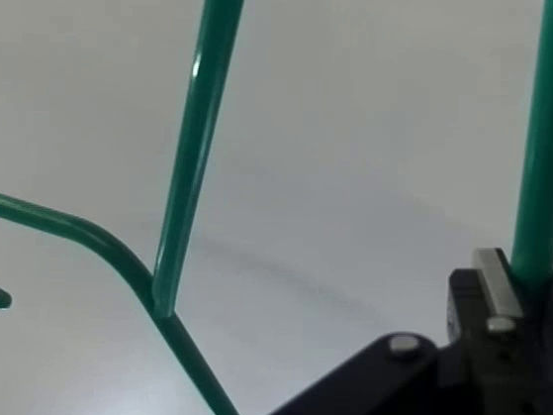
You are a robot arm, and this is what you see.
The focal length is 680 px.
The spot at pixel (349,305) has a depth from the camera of 331 mm.
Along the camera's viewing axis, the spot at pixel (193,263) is 368 mm out.
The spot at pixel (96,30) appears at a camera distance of 302 mm.
